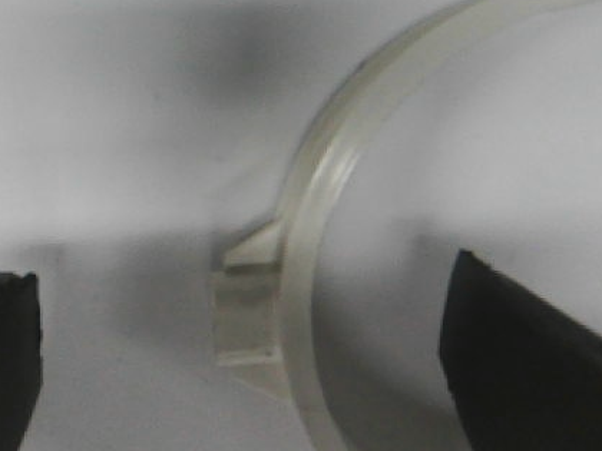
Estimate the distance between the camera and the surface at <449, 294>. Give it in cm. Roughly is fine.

13

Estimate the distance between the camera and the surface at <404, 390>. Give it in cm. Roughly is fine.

16

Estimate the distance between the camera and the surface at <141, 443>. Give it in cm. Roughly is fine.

15

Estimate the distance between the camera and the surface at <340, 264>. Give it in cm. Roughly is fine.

15

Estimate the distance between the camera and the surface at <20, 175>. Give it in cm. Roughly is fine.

14

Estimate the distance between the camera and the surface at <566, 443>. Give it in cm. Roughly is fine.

9

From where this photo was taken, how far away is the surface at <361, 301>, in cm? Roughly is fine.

15

